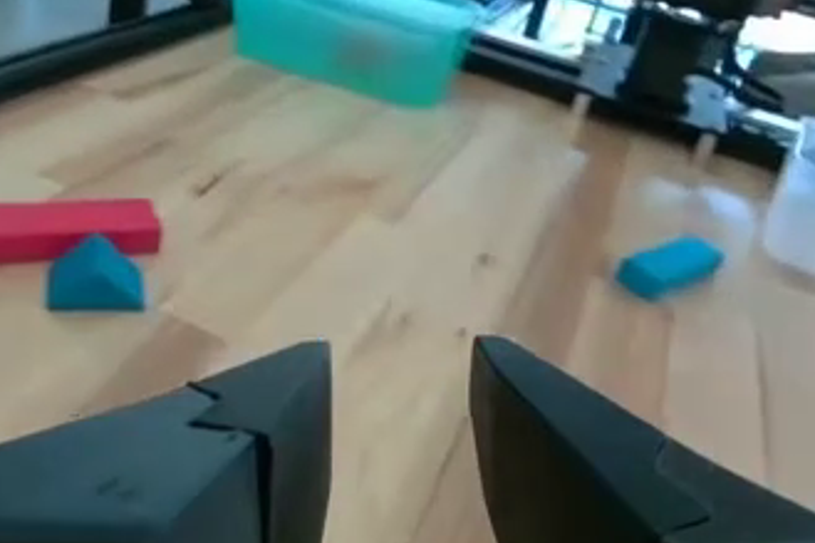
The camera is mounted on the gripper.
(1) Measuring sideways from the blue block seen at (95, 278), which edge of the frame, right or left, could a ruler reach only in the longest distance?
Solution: right
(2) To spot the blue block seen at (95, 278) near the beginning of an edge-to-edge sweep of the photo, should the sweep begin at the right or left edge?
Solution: left
